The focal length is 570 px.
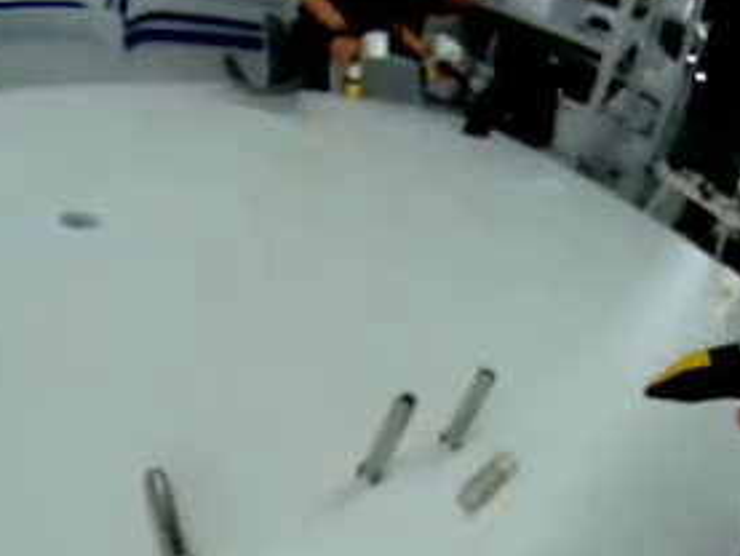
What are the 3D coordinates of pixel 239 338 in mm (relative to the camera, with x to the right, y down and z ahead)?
(-89, 40, 378)

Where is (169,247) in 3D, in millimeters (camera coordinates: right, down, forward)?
(-168, -29, 461)

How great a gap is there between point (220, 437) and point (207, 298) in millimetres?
142

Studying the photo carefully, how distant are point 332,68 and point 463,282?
3.664 feet

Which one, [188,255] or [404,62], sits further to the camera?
[404,62]

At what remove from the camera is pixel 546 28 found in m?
2.16

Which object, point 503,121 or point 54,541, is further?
point 503,121

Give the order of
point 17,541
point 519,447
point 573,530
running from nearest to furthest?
point 17,541 < point 573,530 < point 519,447

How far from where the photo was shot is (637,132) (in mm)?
3062

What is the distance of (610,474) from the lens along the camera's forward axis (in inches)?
15.14

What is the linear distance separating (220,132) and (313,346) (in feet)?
1.77

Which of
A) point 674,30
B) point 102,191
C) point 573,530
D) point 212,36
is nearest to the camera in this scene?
point 573,530

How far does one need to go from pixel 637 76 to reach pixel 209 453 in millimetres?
3238

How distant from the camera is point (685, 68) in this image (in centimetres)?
288.4

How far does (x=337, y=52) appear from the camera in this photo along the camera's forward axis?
145.7cm

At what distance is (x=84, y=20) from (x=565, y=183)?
1194mm

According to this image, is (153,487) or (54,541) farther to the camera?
(153,487)

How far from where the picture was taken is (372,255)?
0.57 m

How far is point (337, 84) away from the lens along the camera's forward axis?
5.012 ft

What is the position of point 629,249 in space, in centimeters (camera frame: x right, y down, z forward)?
(52.0, -7.4, 105.5)

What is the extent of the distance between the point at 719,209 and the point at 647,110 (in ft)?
7.08

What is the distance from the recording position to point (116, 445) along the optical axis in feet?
0.85

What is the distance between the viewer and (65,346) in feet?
1.02
